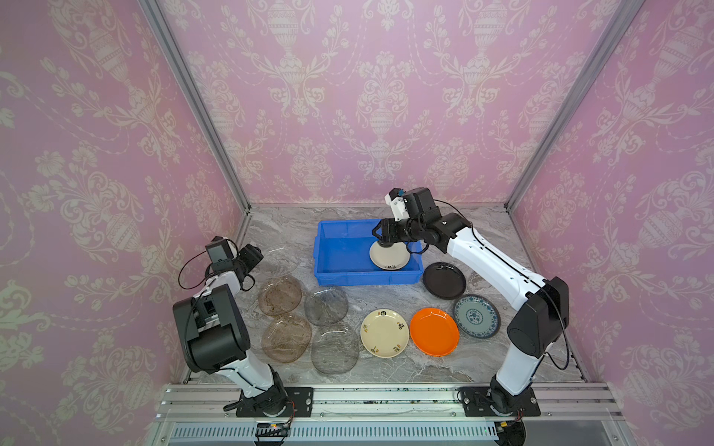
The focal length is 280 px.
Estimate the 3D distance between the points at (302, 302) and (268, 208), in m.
0.520
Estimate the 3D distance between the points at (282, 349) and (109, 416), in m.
0.395
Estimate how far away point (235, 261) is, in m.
0.810
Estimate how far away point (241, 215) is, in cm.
127.3
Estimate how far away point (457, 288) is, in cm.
95.6
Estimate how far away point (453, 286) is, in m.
0.968
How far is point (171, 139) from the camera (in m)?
0.806
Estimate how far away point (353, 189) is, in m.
1.201
